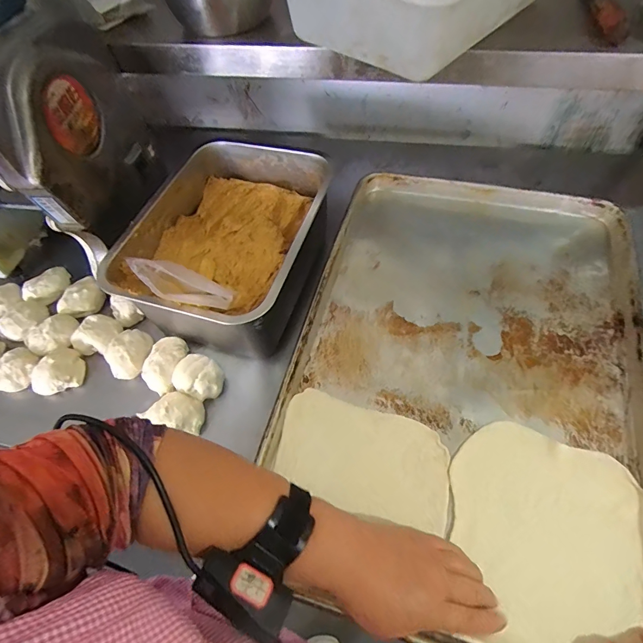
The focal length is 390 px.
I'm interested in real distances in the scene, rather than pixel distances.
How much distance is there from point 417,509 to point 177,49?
0.699 m

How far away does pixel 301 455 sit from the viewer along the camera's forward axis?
440mm

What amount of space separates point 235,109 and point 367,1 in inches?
26.12

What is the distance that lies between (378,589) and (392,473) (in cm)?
13.0

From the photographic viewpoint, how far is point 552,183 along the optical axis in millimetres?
828

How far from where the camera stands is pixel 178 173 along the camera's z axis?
2.120ft

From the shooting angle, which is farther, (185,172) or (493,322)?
(185,172)

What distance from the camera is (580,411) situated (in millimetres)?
447

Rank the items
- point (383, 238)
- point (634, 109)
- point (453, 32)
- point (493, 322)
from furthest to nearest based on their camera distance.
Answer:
point (634, 109), point (383, 238), point (493, 322), point (453, 32)

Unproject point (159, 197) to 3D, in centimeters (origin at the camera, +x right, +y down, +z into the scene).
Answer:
(-25.1, -19.2, 60.1)

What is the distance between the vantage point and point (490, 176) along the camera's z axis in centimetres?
84.3

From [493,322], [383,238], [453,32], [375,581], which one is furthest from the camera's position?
[383,238]

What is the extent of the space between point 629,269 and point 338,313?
40.1 centimetres

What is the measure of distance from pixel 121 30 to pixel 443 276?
65.4 centimetres

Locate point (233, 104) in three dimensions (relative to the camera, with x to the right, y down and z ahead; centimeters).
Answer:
(-21.6, -53.4, 95.5)

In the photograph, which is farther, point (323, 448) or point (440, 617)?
point (323, 448)

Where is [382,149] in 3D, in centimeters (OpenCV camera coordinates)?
(13.1, -37.2, 84.0)

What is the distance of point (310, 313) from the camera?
51.5 cm

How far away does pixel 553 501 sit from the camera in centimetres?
40.2

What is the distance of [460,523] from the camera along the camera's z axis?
390 mm

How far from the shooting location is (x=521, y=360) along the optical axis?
1.592 ft

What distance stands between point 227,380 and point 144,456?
1.045 feet
